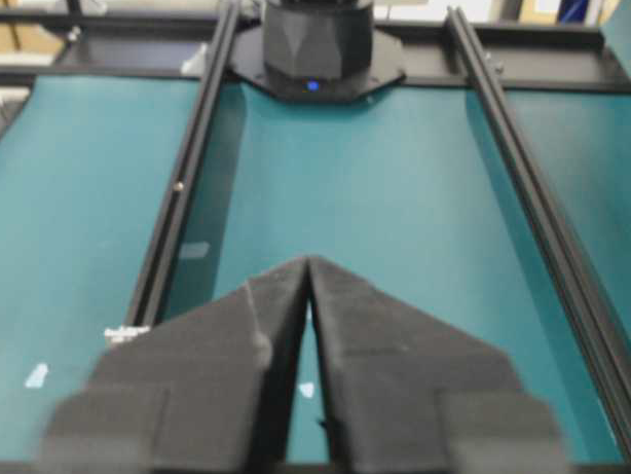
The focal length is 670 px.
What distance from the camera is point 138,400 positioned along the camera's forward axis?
74 mm

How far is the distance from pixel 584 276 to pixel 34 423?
15.14 inches

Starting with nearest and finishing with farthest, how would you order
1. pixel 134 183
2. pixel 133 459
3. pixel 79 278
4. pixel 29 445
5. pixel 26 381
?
pixel 133 459 → pixel 29 445 → pixel 26 381 → pixel 79 278 → pixel 134 183

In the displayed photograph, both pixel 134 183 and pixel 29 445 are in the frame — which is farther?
pixel 134 183

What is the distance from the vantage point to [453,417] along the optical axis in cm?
7.2

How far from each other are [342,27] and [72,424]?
2.266 feet

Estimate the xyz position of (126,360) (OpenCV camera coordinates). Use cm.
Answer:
(-2.3, 1.5, 8.1)

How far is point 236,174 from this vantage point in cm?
62.3

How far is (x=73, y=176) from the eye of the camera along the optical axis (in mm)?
610

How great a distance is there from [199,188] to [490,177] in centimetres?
27.2

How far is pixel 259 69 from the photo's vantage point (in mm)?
760

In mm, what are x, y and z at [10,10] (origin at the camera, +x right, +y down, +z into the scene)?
(-403, -299, 886)

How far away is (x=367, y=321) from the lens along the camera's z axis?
0.098 meters

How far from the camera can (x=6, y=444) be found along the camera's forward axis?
0.397 meters

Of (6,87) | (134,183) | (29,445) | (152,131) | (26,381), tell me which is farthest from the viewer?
(6,87)

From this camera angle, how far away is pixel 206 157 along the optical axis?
0.642m

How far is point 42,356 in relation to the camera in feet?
1.475

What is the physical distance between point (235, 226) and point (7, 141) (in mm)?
262

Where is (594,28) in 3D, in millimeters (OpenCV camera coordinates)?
(368, -275, 885)

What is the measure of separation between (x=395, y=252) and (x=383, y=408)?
47.5 centimetres

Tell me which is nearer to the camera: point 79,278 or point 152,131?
point 79,278

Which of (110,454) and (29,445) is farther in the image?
(29,445)

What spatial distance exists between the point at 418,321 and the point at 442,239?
18.50 inches
